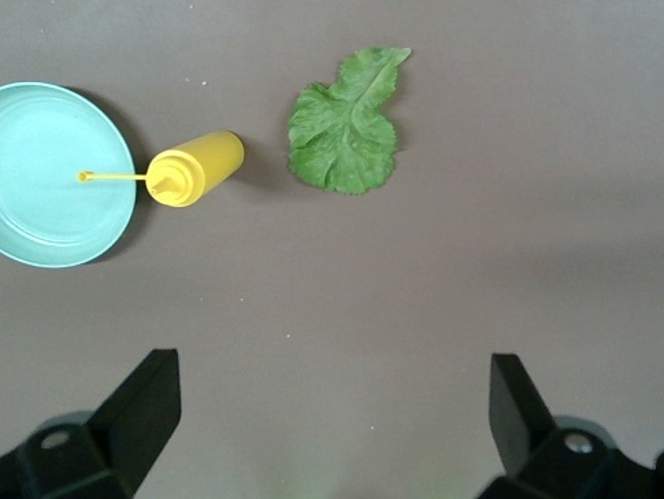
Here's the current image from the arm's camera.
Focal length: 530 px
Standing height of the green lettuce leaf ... 1.8 centimeters
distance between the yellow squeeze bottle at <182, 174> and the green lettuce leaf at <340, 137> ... 17.9 centimeters
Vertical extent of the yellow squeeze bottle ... 15.1 centimeters
